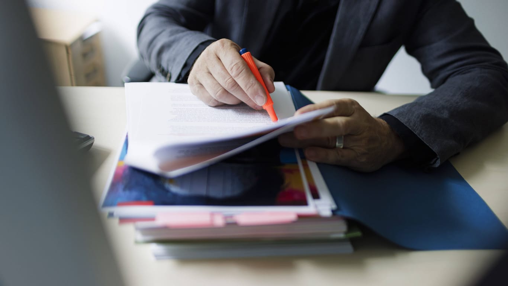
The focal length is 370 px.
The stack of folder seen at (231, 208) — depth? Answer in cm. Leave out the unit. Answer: 35.4
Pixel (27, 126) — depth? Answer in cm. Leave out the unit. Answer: 18.4
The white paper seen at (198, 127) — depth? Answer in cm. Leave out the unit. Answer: 45.7
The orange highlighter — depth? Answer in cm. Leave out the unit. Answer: 50.8
